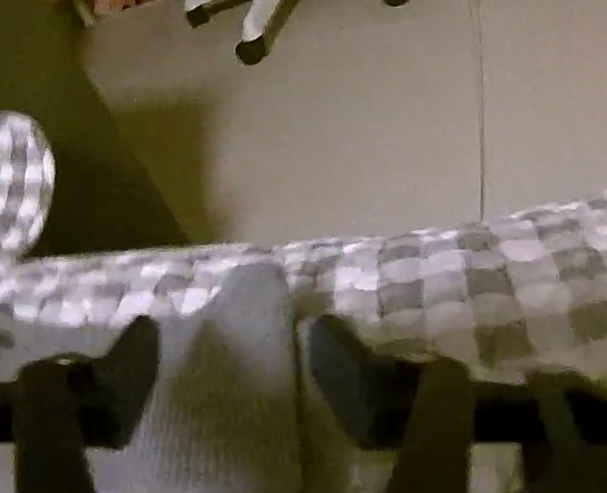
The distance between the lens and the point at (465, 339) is 19.7 cm.
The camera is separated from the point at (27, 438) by 6.8 cm.
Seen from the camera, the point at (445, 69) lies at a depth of 101.9 cm.
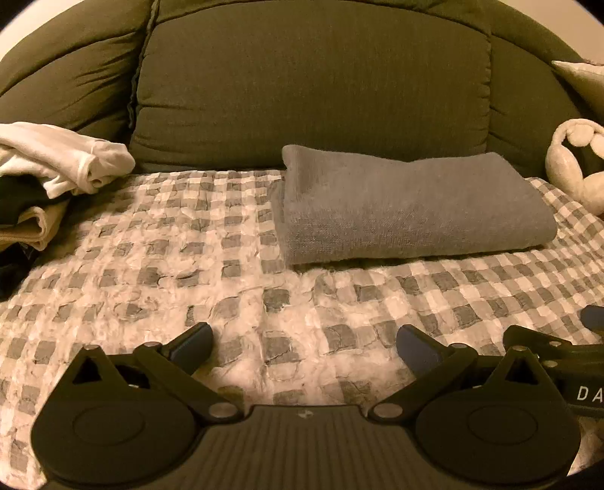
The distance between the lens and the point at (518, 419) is 4.4 cm.
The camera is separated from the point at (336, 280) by 17.0 cm.
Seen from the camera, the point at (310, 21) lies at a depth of 23.2 cm.
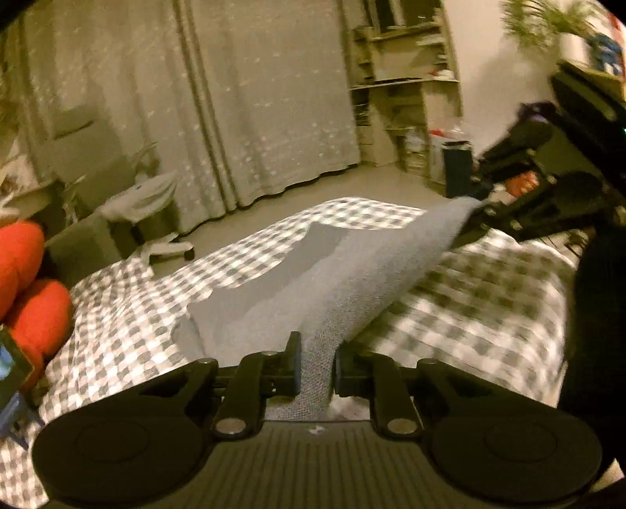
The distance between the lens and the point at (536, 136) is 19.2 cm.
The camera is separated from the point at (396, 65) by 200.3 cm.
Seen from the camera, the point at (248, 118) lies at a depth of 179.0 cm.
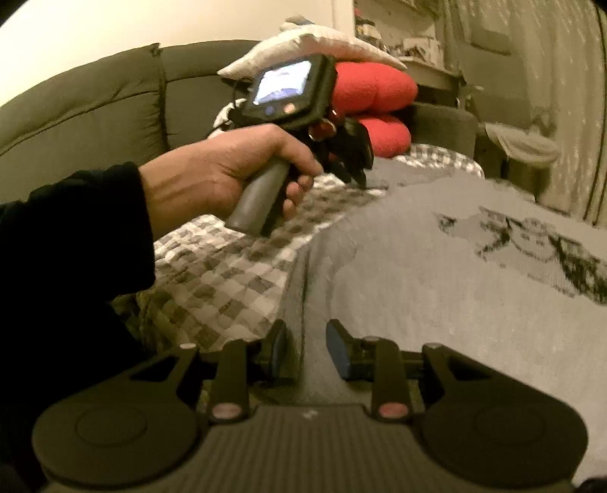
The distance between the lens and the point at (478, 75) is 116.1 cm.
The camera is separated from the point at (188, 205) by 19.8 cm.
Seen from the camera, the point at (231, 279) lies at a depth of 24.2 cm.
